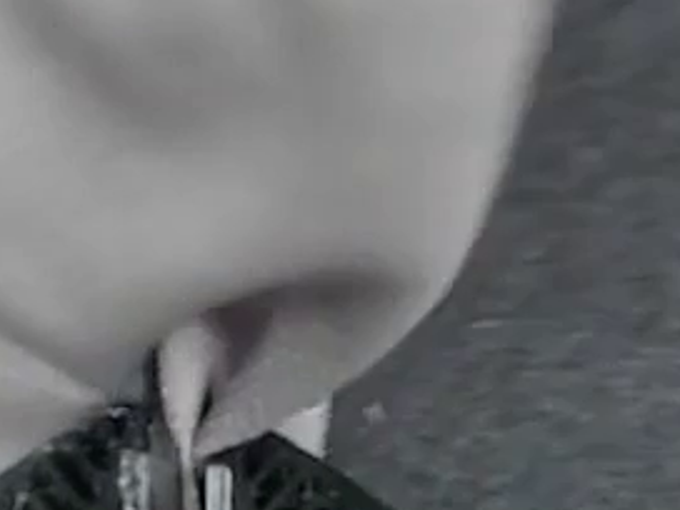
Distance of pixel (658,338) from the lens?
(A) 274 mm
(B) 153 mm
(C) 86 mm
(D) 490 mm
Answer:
(B) 153 mm
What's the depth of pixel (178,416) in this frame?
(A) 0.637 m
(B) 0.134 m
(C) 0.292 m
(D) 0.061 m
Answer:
(B) 0.134 m
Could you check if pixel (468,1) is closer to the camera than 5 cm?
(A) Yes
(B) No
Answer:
(B) No
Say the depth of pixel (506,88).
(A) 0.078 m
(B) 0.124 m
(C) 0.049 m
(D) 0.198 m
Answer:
(B) 0.124 m
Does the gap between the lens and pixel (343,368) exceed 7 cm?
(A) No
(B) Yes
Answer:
(B) Yes
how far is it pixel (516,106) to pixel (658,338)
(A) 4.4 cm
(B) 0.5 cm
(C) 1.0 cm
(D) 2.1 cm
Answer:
(A) 4.4 cm
